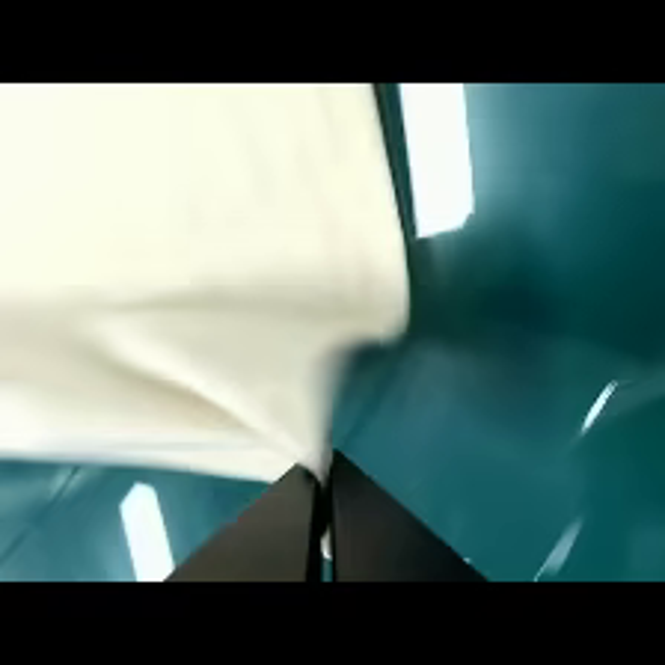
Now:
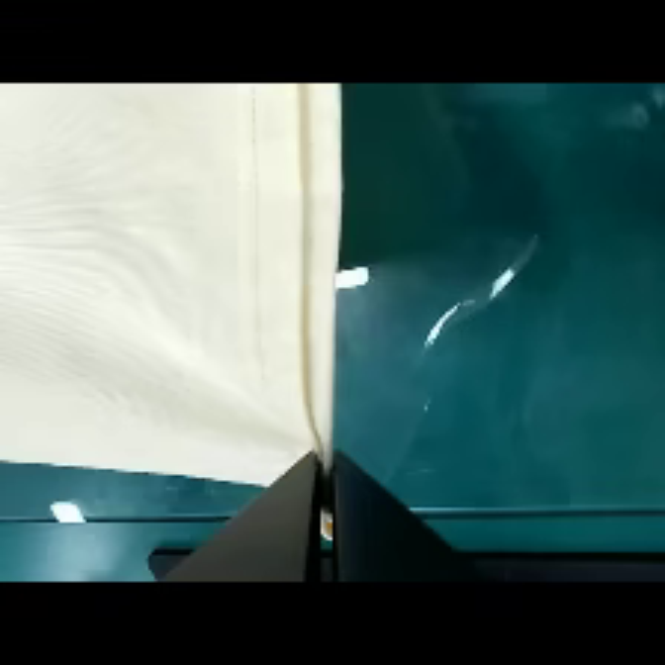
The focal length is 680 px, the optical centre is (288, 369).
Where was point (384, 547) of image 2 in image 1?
on the gripper
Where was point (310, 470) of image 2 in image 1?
on the gripper
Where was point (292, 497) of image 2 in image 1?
on the gripper
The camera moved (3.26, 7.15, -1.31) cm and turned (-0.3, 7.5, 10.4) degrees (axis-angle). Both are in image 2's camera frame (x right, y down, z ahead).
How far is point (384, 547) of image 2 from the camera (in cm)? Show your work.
Same point in image 1: it moves with the camera, so can't triangulate
Depth ≈ 12.1 cm
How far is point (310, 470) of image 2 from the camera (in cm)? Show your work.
Same point in image 1: it moves with the camera, so can't triangulate
Depth ≈ 15.4 cm
